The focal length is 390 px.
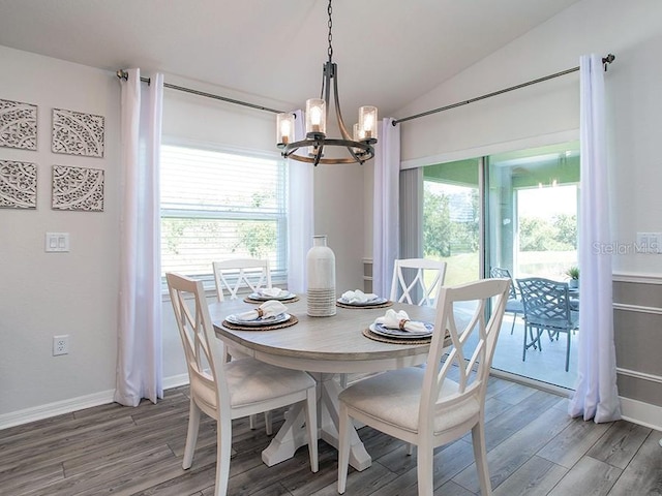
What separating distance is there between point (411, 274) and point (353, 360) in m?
2.54

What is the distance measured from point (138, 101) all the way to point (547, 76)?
9.45 ft

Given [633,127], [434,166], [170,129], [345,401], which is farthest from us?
[434,166]

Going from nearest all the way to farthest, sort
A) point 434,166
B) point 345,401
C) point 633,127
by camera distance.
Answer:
point 345,401, point 633,127, point 434,166

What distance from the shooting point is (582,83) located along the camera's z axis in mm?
2533

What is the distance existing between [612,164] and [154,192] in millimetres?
3135

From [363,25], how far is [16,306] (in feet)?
9.72

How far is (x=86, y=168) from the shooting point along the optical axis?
2.67 meters

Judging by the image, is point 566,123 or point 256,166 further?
point 256,166

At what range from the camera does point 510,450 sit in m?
2.15

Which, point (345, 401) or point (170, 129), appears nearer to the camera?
point (345, 401)

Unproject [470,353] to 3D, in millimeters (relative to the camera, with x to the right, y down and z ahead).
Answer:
(1299, 990, 3656)

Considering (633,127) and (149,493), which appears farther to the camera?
(633,127)

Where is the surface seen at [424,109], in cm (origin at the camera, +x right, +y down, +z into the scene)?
(89, -132, 372)

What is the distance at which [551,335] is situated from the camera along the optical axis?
10.2 feet

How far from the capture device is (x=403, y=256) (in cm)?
401

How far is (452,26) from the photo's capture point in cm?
285

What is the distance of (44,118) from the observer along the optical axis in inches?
99.9

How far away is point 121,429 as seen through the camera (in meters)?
2.39

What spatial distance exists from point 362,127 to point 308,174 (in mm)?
1541

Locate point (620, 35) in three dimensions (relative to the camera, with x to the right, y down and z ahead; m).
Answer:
(1.89, -1.39, 2.55)

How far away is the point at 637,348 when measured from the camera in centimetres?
252

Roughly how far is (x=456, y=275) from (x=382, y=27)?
2.19 metres
